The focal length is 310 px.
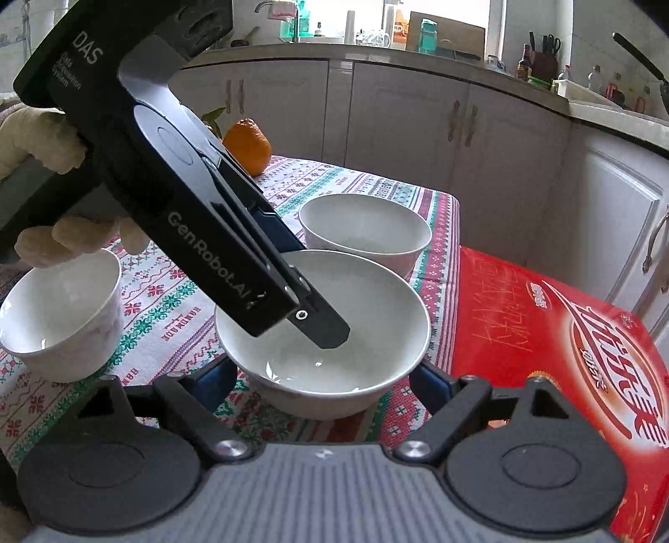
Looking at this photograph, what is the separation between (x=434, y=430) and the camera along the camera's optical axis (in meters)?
0.063

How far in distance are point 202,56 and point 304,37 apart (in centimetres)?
55.7

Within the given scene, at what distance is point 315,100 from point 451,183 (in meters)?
0.549

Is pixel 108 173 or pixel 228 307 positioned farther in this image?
pixel 228 307

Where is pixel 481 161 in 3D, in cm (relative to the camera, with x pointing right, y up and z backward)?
(52.0, 41.6, -87.3)

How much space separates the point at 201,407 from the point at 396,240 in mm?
236

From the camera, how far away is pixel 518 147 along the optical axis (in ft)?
2.597

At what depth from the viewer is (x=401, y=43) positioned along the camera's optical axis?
104.0 centimetres

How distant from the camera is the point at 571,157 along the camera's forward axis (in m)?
0.681

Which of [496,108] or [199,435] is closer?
[199,435]

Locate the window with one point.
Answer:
[453,7]

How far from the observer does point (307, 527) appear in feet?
0.119

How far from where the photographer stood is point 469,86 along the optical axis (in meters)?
0.743

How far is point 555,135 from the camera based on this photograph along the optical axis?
708 millimetres

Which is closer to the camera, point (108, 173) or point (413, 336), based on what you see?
point (108, 173)

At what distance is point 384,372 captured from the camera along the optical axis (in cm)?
15.3

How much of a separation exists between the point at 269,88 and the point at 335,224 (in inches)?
37.86

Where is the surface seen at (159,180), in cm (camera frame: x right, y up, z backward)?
(-4.3, 2.8, -7.0)
